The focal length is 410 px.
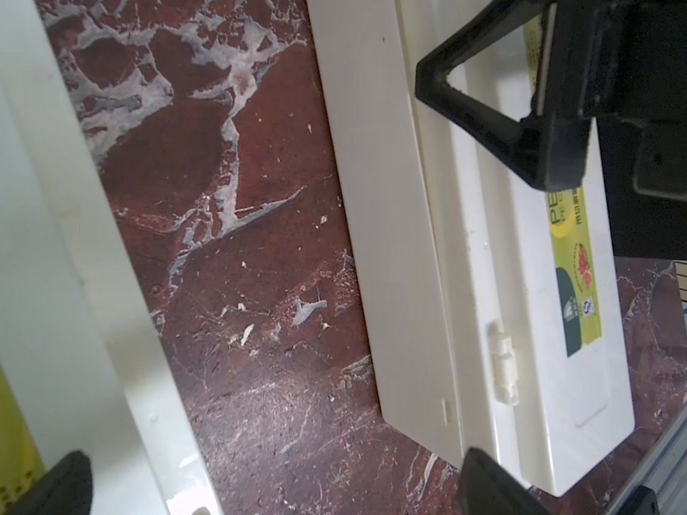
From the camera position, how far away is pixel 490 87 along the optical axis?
0.591 feet

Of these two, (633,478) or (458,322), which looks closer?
(458,322)

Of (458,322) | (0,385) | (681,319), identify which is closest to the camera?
(0,385)

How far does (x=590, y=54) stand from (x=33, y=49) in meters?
0.14

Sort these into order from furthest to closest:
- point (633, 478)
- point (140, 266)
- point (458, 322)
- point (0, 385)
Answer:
point (633, 478) → point (458, 322) → point (140, 266) → point (0, 385)

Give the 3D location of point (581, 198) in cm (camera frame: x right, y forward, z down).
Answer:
(11.1, 21.6, -2.7)

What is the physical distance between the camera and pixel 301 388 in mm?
238

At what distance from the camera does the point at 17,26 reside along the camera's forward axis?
0.08 meters

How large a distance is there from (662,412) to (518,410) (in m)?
0.41

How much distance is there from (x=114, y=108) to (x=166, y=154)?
0.03 m

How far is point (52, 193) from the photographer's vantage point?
0.09m

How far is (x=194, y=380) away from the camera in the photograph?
200 millimetres

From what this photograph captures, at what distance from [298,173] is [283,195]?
0.051 feet

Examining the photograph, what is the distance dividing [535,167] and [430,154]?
59 millimetres

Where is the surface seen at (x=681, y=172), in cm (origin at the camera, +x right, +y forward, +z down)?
(8.7, 12.3, -2.1)

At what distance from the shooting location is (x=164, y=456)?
0.12 m

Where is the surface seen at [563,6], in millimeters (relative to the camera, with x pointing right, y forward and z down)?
(57, 118, -63)

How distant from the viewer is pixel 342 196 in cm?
24.7

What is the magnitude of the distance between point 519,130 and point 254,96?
0.435ft

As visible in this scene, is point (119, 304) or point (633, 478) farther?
point (633, 478)

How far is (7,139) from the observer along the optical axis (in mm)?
82

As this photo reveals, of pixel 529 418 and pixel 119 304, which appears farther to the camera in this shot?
pixel 529 418

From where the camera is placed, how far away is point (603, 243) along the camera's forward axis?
228 millimetres
